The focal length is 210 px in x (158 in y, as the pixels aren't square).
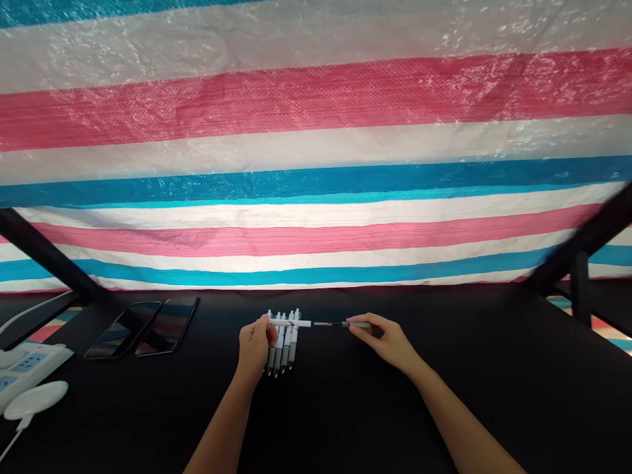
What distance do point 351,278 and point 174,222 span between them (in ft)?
1.286

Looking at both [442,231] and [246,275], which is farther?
[246,275]

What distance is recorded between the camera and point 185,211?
351 mm

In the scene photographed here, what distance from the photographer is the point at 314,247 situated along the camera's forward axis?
376 mm

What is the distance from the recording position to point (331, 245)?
0.380 m

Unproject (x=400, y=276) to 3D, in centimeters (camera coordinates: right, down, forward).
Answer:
(19.0, 11.8, 48.1)

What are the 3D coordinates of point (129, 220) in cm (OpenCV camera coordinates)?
(-34.5, -4.1, 36.5)

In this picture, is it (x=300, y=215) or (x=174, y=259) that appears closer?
(x=300, y=215)

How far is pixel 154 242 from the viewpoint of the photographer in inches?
14.31

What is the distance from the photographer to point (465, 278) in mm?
514

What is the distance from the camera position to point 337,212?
0.339 m

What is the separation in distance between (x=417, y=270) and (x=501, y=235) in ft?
0.575

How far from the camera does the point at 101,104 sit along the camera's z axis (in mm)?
229

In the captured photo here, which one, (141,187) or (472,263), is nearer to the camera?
(141,187)

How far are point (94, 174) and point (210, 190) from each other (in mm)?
173

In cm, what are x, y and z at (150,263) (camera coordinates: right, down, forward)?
(-35.0, 7.5, 41.9)

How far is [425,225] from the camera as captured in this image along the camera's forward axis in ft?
1.219

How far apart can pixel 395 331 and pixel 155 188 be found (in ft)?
1.566

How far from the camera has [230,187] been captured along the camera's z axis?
292mm

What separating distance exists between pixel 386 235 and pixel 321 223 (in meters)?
0.124

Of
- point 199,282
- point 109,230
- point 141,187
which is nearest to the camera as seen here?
point 141,187

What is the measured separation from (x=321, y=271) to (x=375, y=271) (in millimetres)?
117

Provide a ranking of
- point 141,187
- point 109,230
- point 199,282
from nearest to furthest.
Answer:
1. point 141,187
2. point 109,230
3. point 199,282
